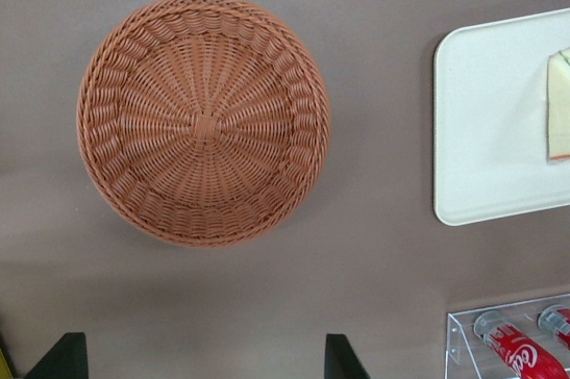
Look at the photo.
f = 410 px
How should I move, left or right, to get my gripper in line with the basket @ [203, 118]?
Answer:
left
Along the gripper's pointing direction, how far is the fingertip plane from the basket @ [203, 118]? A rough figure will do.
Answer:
36 centimeters
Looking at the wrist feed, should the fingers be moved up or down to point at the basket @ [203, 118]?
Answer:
up
